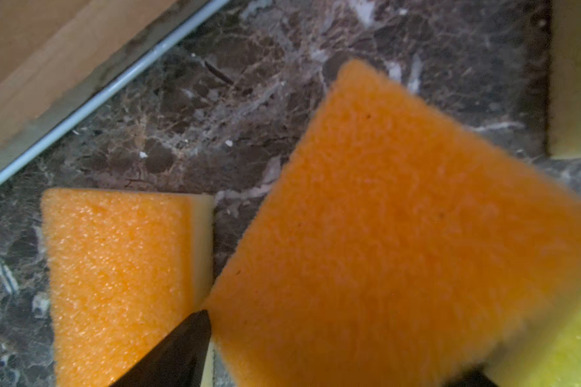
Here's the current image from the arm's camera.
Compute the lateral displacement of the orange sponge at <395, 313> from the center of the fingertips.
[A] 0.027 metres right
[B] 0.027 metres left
[A] 0.027 metres right
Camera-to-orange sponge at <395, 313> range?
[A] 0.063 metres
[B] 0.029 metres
[A] 0.063 metres
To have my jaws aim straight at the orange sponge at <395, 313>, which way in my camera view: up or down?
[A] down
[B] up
[B] up
